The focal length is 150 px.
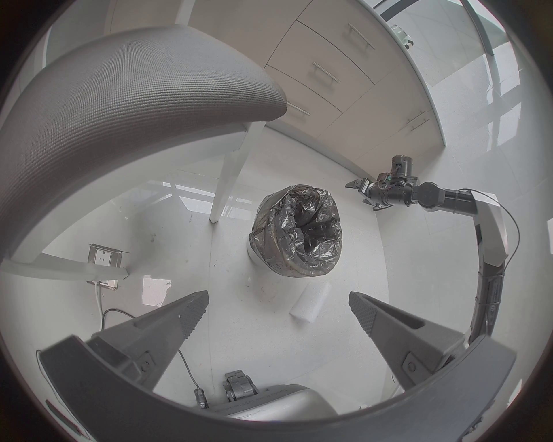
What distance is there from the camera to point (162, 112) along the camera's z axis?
61 mm

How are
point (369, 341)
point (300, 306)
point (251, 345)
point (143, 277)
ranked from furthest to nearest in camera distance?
point (369, 341) → point (300, 306) → point (251, 345) → point (143, 277)

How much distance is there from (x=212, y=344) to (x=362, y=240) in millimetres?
996

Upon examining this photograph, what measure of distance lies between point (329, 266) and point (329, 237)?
3.73 inches

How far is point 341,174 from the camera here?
41.96 inches

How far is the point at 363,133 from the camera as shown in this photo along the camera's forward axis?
29.12 inches

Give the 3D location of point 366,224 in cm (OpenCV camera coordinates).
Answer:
(67.5, 1.8, 102.2)

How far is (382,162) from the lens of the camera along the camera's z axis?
3.117 feet

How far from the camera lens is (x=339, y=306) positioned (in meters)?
0.64

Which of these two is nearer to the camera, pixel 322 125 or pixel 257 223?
pixel 257 223

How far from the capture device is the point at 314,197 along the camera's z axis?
0.40 metres

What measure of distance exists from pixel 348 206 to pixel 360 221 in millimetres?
155

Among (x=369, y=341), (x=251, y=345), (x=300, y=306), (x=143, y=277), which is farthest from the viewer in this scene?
(x=369, y=341)

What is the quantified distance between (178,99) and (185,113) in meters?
0.01

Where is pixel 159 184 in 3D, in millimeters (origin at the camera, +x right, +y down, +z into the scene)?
(-405, -130, 425)

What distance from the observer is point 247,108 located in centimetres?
10.2

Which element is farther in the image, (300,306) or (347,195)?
(347,195)

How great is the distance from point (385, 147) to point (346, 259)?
801mm

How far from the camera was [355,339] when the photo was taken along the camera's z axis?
0.63 meters

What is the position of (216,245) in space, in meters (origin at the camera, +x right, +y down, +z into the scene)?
(-0.198, 0.078, 0.470)

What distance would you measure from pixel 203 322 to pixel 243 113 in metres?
0.51

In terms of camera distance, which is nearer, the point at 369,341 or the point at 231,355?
the point at 231,355

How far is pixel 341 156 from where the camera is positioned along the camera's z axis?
1.02 meters
